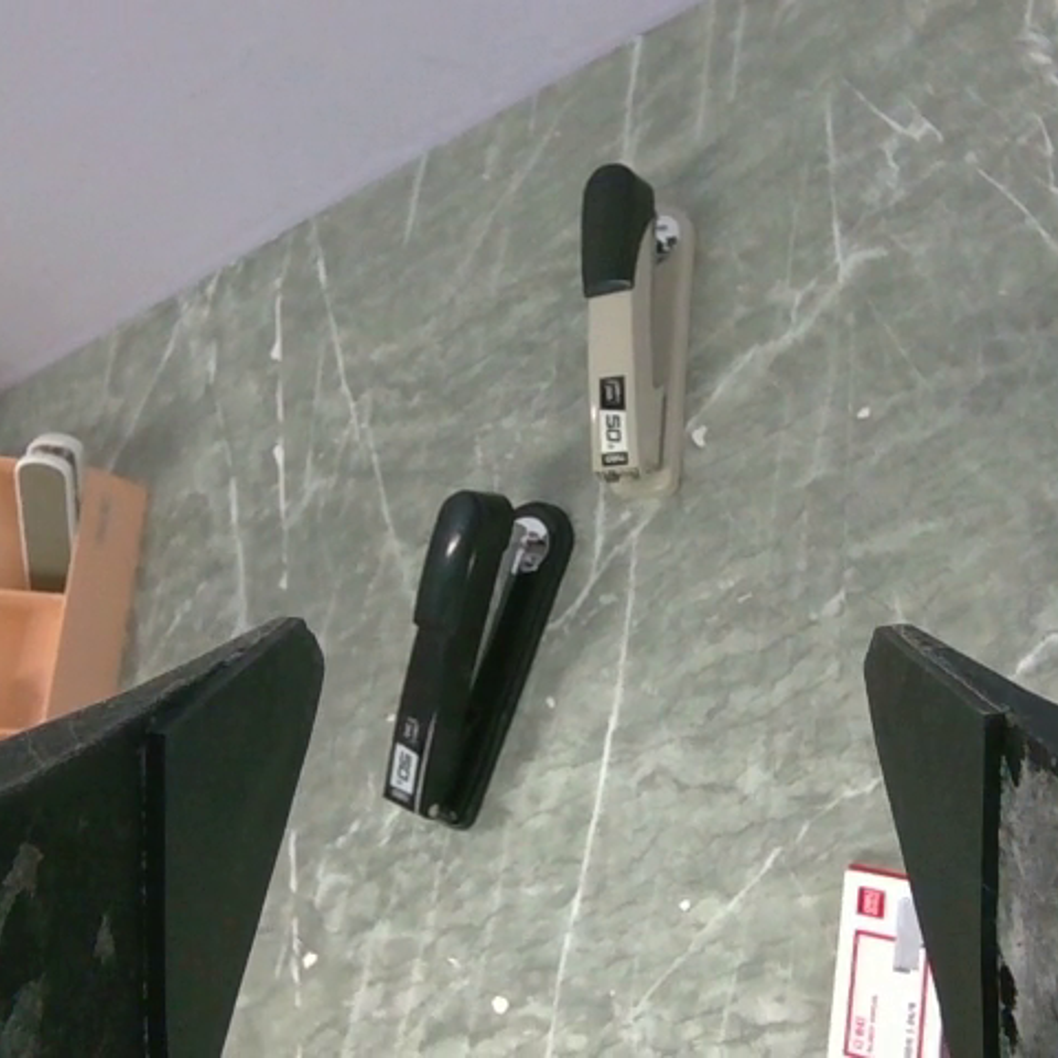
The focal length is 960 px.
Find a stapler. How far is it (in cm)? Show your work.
Position in the image: (497, 545)
Opposite edges: (412, 810), (513, 507)
Span in the image = sqrt((513 - 412)**2 + (810 - 507)**2) = 319 px
Physical span ~ 14.1 cm
Depth = focal length * physical span / span in the image = 960 * 14.1 / 319 = 42.4 cm
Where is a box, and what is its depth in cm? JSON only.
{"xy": [887, 1012], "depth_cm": 33.4}
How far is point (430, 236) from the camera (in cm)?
56.7
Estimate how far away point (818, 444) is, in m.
0.419
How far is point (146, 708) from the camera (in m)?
0.107
